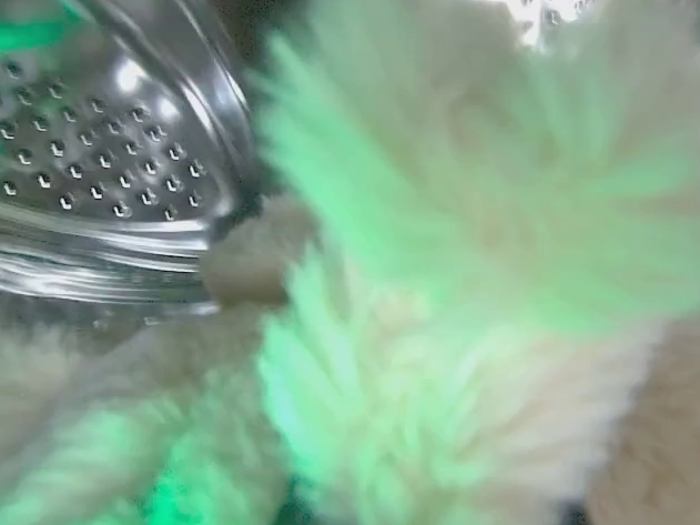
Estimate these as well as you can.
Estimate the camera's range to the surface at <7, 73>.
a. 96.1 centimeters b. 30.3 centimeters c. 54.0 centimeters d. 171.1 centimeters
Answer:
b. 30.3 centimeters
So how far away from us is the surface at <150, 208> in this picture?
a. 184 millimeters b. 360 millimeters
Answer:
b. 360 millimeters
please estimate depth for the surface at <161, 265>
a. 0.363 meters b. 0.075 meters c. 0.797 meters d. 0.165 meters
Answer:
a. 0.363 meters
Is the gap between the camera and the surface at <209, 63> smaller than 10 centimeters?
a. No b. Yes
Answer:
a. No
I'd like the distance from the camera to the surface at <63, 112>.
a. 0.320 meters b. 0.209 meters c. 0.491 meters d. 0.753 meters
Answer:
a. 0.320 meters
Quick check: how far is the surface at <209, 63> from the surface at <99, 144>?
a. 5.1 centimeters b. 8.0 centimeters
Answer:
b. 8.0 centimeters
